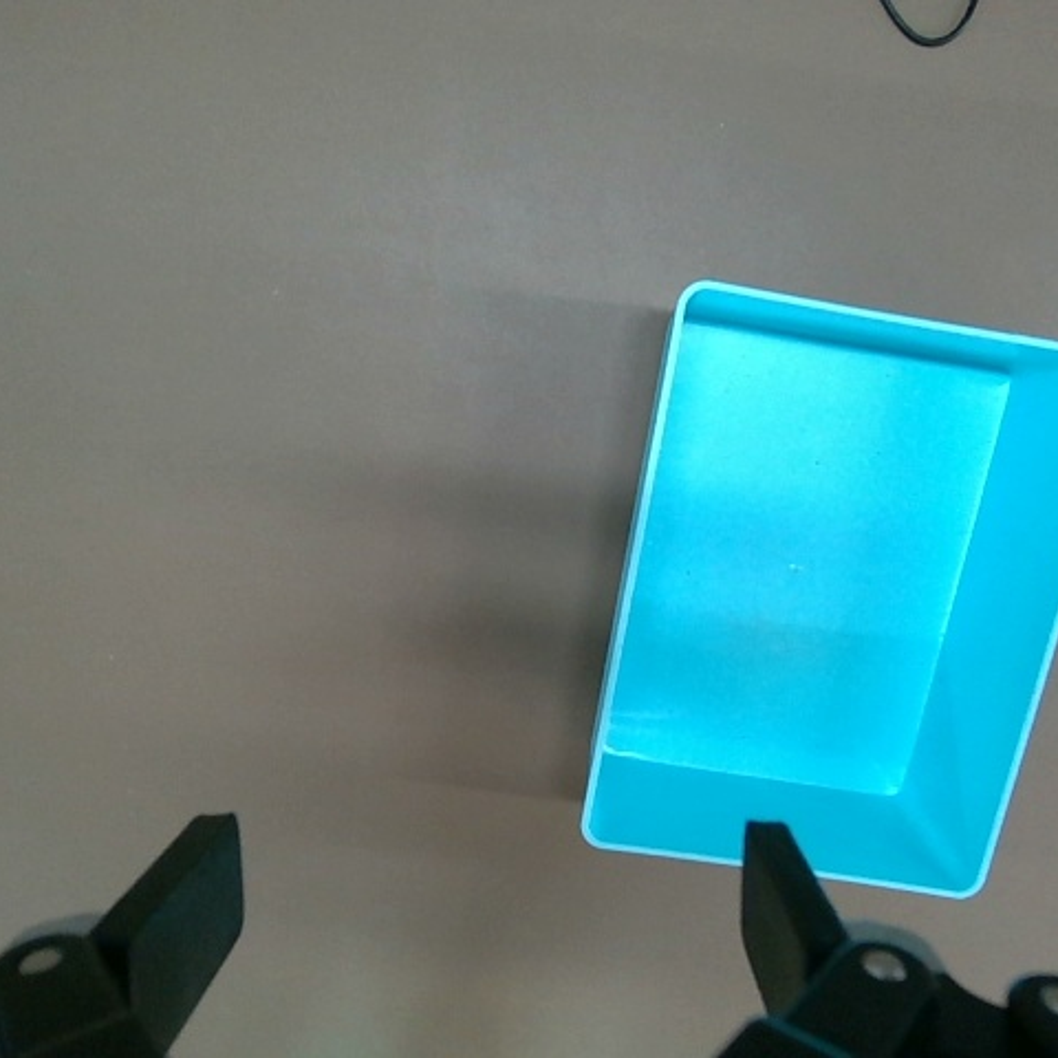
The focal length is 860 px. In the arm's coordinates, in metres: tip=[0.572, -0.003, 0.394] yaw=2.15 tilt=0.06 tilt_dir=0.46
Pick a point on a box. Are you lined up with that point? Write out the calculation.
Box: pixel (1048, 640)
Where the gripper would land: (537, 517)
Offset right in the image: about 0.288 m
Offset up in the image: about -0.060 m
Image right, in the arm's axes = (cos(yaw), sin(yaw)) = (cos(2.15), sin(2.15)) = (-0.547, 0.837)
Image up, in the arm's axes = (-sin(yaw), cos(yaw)) = (-0.837, -0.547)
Move = offset right * image right + offset up * image up = 0.288 * (-0.547, 0.837) + (-0.060) * (-0.837, -0.547) = (-0.107, 0.274) m
New position = tip + move = (0.572, -0.003) + (-0.107, 0.274) = (0.465, 0.271) m
Length of the move = sqrt((-0.107)^2 + 0.274^2) = 0.294 m
Lined up (within 0.02 m)? 0.294 >= 0.02, so no
